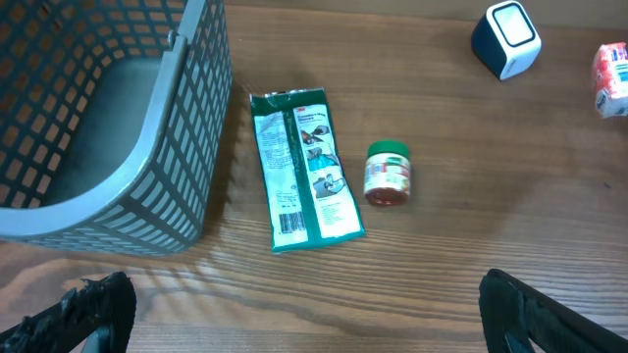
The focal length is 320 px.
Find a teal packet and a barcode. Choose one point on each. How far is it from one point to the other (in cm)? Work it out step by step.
Teal packet: pixel (312, 206), depth ≈ 48.4 cm
Barcode: pixel (290, 220), depth ≈ 47.2 cm
Difference in the image plane ≈ 3.7 cm
Depth difference = 48.4 - 47.2 = 1.2 cm
Total distance = sqrt(difference in the image plane^2 + depth difference^2) = sqrt(3.7^2 + 1.2^2) = 3.9 cm
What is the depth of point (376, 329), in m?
0.42
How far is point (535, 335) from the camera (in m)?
0.07
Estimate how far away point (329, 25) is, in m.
0.69
